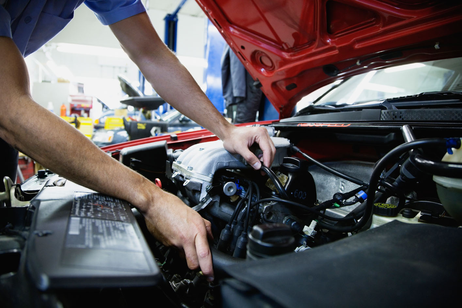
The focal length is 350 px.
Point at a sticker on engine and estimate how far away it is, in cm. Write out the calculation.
Location: (101, 234)
Edges: (68, 231), (139, 240)
Size in pixels = √((139 − 68)² + (240 − 231)²) = 72 px
True size ≈ 11.9 cm
Depth = focal length × true size / size in pixels = 350 × 11.9 / 72 = 57.8 cm
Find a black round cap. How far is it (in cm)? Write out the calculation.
Location: (270, 240)
Edges: (247, 243), (293, 236)
Size in pixels = √((293 − 247)² + (243 − 236)²) = 47 px
True size ≈ 7.4 cm
Depth = focal length × true size / size in pixels = 350 × 7.4 / 47 = 55.1 cm
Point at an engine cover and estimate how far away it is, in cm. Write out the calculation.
Location: (212, 162)
Edges: (172, 177), (289, 143)
Size in pixels = √((289 − 172)² + (177 − 143)²) = 122 px
True size ≈ 35.9 cm
Depth = focal length × true size / size in pixels = 350 × 35.9 / 122 = 103.0 cm
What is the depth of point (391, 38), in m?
1.059
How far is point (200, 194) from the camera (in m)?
0.991
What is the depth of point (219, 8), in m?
1.353
